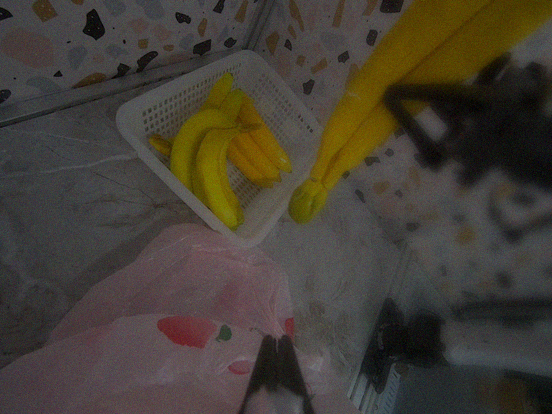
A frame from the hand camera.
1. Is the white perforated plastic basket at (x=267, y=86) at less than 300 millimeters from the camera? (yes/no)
No
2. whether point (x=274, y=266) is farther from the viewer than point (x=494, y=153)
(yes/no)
Yes
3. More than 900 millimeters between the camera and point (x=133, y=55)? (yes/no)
No
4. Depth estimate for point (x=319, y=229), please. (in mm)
570 millimeters
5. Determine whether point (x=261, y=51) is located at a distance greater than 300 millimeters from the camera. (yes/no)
Yes
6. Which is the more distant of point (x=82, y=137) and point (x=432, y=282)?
Point (x=432, y=282)
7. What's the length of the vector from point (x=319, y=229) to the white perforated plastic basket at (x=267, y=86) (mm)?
335 millimeters
